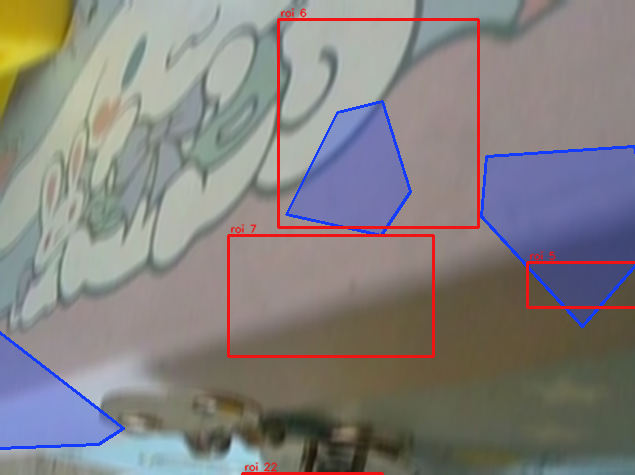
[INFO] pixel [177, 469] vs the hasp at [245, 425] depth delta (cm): 4.2
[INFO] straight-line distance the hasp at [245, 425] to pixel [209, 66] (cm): 3.9
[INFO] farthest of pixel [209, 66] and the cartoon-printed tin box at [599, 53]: pixel [209, 66]
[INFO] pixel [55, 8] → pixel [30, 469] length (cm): 19.8
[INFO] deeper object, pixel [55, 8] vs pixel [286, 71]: pixel [55, 8]
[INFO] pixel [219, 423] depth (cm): 8.5
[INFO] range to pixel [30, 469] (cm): 29.4
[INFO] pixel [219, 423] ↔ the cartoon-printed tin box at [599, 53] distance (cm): 5.7
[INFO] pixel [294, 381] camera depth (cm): 7.3
